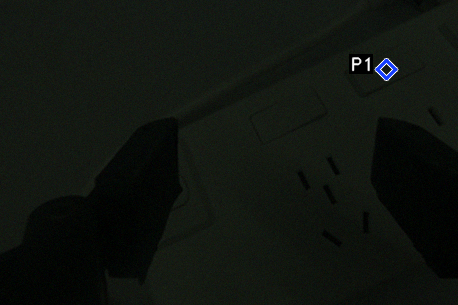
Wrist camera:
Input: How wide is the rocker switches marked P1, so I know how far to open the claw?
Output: That'd be about 0.5 inches.
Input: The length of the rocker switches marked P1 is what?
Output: Roughly 1.2 inches.
